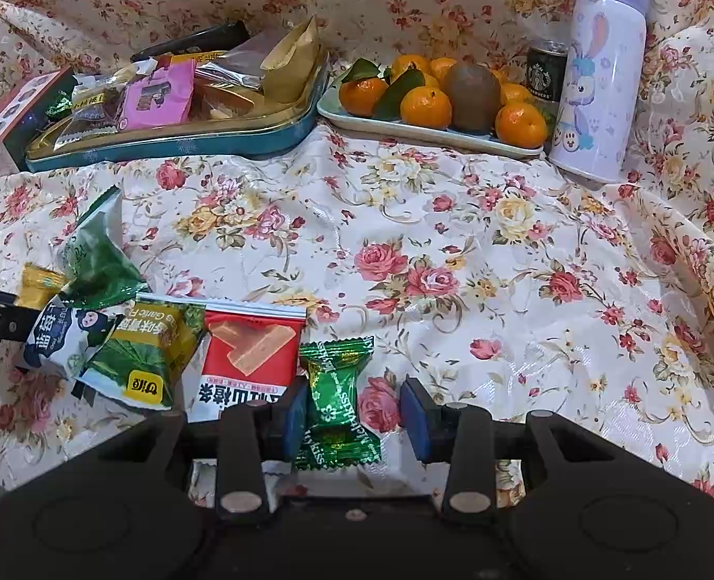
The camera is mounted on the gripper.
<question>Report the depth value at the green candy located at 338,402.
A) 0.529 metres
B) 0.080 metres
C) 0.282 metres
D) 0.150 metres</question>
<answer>D) 0.150 metres</answer>
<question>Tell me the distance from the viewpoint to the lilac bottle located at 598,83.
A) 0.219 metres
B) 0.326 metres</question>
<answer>A) 0.219 metres</answer>
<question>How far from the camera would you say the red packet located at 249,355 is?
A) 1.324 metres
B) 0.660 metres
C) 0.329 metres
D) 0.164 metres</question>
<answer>D) 0.164 metres</answer>
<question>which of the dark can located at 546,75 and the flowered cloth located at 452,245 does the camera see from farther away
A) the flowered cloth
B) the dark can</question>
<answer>B) the dark can</answer>
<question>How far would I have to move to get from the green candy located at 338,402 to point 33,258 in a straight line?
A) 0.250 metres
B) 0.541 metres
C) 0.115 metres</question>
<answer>A) 0.250 metres</answer>
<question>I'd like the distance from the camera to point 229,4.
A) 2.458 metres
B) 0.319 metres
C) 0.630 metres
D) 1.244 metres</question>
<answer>B) 0.319 metres</answer>
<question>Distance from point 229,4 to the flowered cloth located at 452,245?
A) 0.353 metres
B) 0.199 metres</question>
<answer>A) 0.353 metres</answer>
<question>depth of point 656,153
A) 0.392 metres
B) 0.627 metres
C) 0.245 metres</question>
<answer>C) 0.245 metres</answer>
